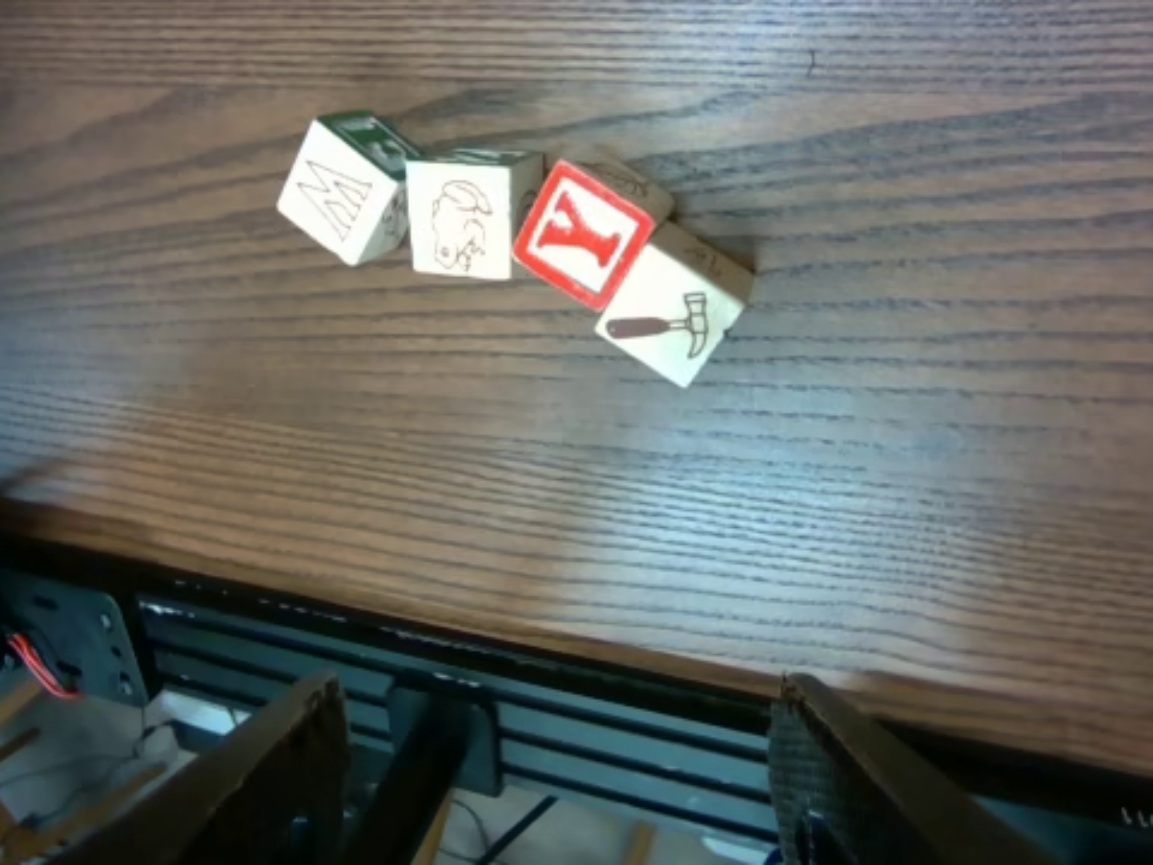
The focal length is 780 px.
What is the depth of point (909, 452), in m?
0.23
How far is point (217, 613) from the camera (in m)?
0.34
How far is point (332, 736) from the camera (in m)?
0.09
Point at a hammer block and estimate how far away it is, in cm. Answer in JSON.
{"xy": [676, 308], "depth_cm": 20.4}
